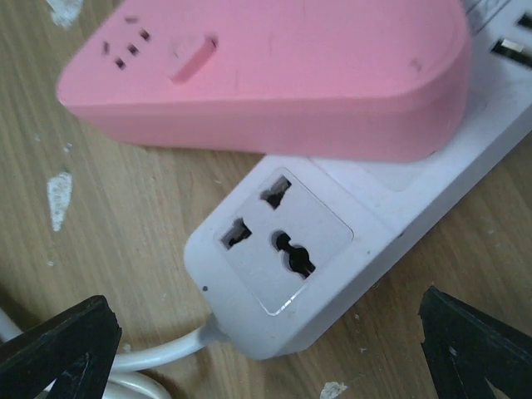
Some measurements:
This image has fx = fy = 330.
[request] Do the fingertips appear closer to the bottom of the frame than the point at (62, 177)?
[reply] Yes.
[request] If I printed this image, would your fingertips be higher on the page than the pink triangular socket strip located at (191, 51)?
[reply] No.
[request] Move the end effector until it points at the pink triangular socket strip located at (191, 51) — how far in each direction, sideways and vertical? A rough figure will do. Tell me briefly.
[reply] Shift it 2 centimetres to the left and 7 centimetres up.
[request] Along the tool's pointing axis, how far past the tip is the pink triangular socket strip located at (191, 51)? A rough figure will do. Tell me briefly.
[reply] The pink triangular socket strip located at (191, 51): 3 centimetres.
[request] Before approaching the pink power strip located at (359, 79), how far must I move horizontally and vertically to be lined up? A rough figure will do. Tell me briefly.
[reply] Correction is 2 centimetres to the right and 6 centimetres up.
